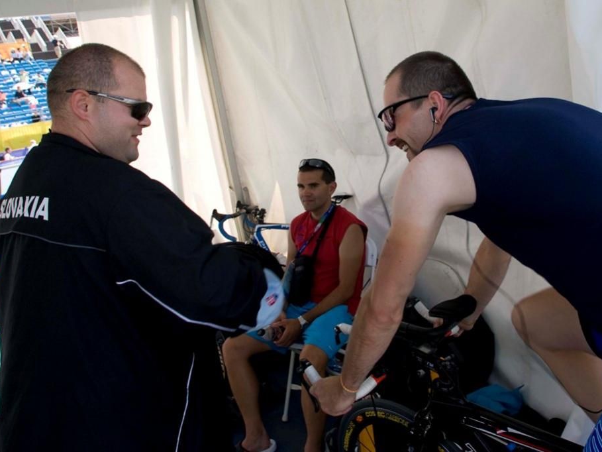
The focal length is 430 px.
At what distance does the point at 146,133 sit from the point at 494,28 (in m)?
3.08

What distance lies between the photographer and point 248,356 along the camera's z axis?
252 centimetres

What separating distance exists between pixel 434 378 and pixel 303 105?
232 cm

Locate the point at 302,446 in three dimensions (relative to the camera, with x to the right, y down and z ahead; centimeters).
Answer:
(1, 126, 247)

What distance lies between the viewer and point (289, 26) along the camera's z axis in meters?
3.14

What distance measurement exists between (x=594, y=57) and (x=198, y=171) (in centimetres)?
357

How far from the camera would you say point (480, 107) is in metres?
1.12

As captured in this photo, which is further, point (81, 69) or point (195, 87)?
point (195, 87)

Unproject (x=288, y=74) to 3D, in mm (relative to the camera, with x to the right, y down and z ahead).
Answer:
(-97, -1163, 3320)

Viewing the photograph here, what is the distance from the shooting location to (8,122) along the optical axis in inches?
307

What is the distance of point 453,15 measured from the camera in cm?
203

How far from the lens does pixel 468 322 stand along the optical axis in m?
1.51

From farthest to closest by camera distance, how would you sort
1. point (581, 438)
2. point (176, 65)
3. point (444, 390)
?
1. point (176, 65)
2. point (581, 438)
3. point (444, 390)

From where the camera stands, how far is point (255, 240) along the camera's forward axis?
3761 mm

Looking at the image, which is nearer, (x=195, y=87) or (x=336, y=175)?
(x=336, y=175)

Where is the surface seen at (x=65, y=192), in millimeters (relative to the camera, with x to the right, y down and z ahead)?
(-546, -77, 999)

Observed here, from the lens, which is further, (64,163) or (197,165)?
(197,165)

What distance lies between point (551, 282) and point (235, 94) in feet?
11.7

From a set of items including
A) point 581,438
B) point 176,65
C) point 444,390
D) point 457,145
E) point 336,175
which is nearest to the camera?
point 457,145

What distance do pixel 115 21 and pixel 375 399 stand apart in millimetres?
3579

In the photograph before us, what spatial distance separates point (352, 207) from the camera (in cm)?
317

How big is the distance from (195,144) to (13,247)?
335 centimetres

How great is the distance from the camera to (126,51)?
371 cm
